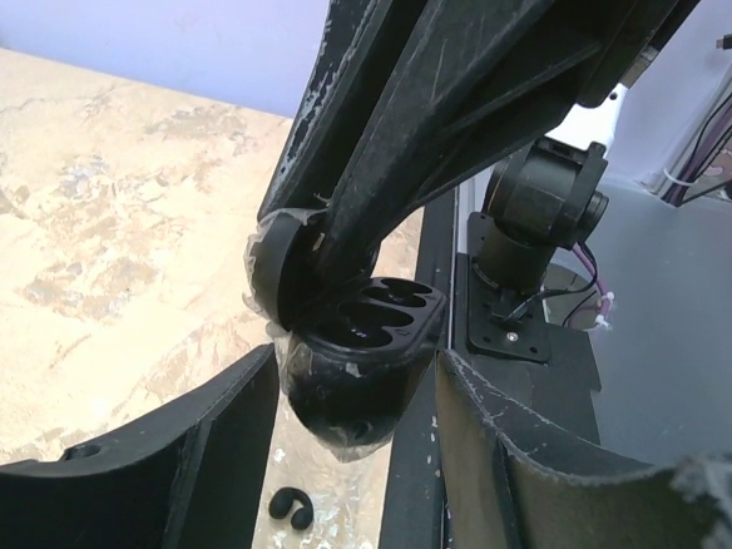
point (599, 282) range from camera: 48.4 centimetres.
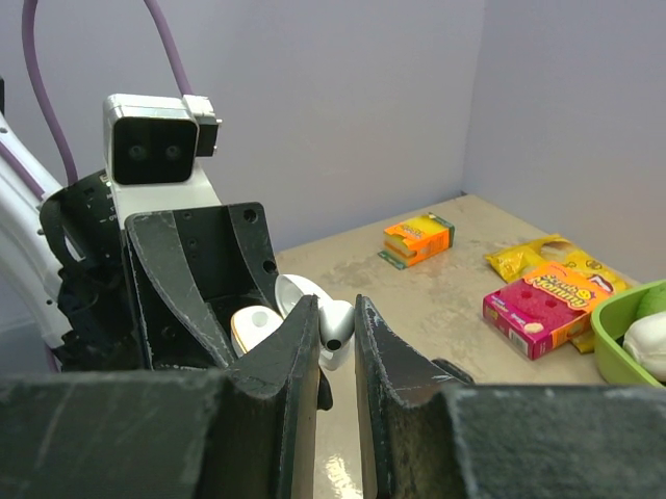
point (350, 360) range from camera: 57.1 centimetres.
